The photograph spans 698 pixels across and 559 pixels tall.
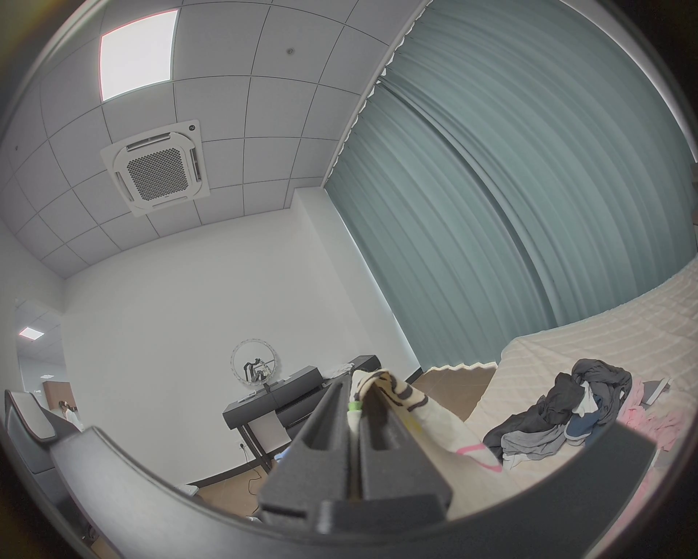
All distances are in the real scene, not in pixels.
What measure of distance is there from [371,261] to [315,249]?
0.75 metres

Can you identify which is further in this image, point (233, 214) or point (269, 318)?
point (233, 214)

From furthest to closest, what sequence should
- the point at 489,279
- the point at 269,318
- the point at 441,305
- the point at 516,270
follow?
the point at 269,318, the point at 441,305, the point at 489,279, the point at 516,270

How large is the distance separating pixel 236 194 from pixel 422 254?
7.380ft

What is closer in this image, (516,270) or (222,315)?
(516,270)

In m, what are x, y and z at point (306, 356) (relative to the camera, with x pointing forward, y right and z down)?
(2.050, -0.490, 0.886)

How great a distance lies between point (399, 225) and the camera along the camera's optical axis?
1815 mm

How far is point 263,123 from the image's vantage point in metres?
1.36

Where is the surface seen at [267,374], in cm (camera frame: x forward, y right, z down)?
(178.1, -87.2, 101.4)

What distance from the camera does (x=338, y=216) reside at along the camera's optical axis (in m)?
2.54

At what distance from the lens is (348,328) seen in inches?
91.59

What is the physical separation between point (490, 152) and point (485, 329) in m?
1.37

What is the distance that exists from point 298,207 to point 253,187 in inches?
26.52

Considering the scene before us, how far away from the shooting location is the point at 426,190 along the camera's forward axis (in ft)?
4.69

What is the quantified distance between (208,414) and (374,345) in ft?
6.45

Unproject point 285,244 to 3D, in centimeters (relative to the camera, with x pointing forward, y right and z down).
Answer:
(249.2, -87.5, -48.4)

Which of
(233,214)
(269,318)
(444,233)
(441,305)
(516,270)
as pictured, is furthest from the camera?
(233,214)

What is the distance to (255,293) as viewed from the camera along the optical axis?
2084 millimetres

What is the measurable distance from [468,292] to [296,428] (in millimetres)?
1923

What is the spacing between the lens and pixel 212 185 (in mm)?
1669

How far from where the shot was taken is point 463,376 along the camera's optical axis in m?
1.57

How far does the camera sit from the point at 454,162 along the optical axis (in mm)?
1151

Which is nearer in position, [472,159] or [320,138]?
[472,159]
